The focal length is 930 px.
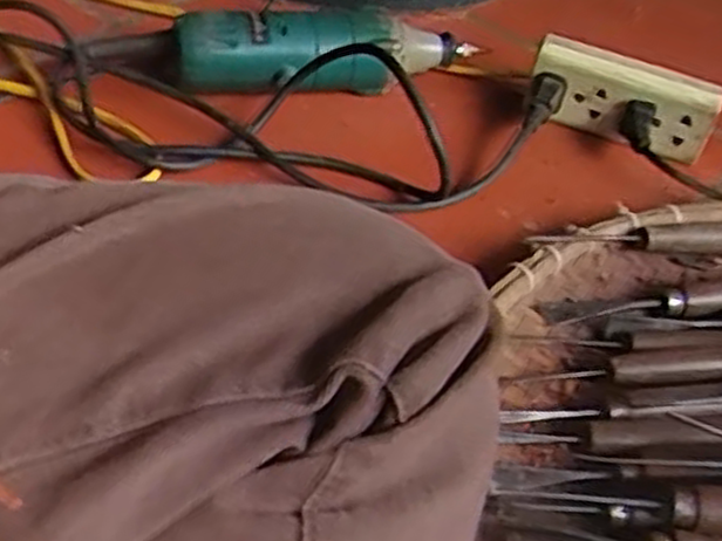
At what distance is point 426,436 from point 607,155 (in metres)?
0.41

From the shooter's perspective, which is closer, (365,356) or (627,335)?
(365,356)

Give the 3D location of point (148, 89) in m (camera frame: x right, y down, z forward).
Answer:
(-0.136, -0.115, 0.589)

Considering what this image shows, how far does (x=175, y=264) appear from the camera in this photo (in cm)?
29.0

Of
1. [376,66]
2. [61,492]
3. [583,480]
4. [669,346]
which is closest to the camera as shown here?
[61,492]

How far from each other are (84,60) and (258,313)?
0.36 m

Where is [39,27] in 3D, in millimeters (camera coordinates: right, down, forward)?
(-203, -153, 581)

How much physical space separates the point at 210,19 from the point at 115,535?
41.6 centimetres

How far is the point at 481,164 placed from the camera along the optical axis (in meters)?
0.57

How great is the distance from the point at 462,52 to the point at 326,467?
46.6 cm

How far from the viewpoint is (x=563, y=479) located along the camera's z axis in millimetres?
415

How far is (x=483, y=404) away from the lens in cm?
31.1

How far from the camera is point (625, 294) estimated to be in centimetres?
52.2

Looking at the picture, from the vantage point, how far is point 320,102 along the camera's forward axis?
654 millimetres

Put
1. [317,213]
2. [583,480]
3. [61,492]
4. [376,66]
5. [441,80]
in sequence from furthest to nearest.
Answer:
[441,80], [376,66], [583,480], [317,213], [61,492]

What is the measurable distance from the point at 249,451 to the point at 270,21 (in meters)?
0.41

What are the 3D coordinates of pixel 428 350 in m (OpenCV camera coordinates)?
(0.021, 0.025, 0.291)

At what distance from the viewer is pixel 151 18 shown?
0.69 metres

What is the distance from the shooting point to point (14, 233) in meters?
0.29

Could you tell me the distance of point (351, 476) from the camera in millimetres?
269

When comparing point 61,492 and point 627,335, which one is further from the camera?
point 627,335

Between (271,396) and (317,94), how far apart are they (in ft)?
1.36

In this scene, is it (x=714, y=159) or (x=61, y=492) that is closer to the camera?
(x=61, y=492)
